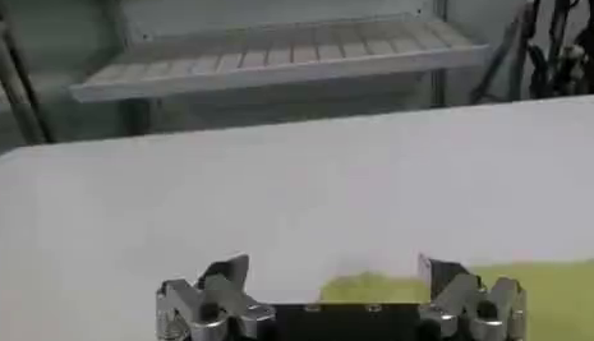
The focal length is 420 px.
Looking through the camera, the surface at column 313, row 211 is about 33.2 cm away.
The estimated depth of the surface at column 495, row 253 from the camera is 27.2 cm.
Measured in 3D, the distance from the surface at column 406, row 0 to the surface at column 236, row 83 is 60.0 cm.
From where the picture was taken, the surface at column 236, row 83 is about 90.1 cm away.
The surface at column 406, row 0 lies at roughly 117.9 cm from the camera.
